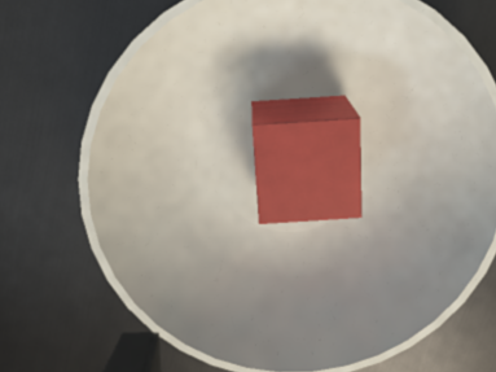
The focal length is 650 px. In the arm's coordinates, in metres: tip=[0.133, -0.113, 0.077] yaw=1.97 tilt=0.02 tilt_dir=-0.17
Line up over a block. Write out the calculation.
Block: at (307, 160)
Where the gripper would land: (300, 173)
Error right in the picture ≈ 0.002 m
Error up in the picture ≈ 0.005 m
Picture right, in the arm's axes = (cos(yaw), sin(yaw)) = (cos(1.97), sin(1.97)) = (-0.389, 0.921)
Picture up, in the arm's axes = (-sin(yaw), cos(yaw)) = (-0.921, -0.389)
Move = error right × picture right + error up × picture up = 0.002 × (-0.389, 0.921) + 0.005 × (-0.921, -0.389) = (-0.005, 0.000) m
Target = tip + move = (0.133, -0.113) + (-0.005, 0.000) = (0.128, -0.113) m
Distance to move = √((-0.005)² + 0.000²) = 0.005 m
Already lined up (within 0.02 m)? 0.005 < 0.02, so yes
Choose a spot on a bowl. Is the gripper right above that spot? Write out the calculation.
Bowl: at (202, 183)
Where the gripper would land: (300, 173)
Error right in the picture ≈ -0.036 m
Error up in the picture ≈ -0.016 m
Picture right, in the arm's axes = (cos(yaw), sin(yaw)) = (cos(1.97), sin(1.97)) = (-0.389, 0.921)
Picture up, in the arm's axes = (-sin(yaw), cos(yaw)) = (-0.921, -0.389)
Move = error right × picture right + error up × picture up = -0.036 × (-0.389, 0.921) + (-0.016) × (-0.921, -0.389) = (0.029, -0.027) m
Target = tip + move = (0.133, -0.113) + (0.029, -0.027) = (0.162, -0.140) m
Distance to move = √(0.029² + (-0.027)²) = 0.040 m
Lined up (within 0.02 m)? 0.040 ≥ 0.02, so no
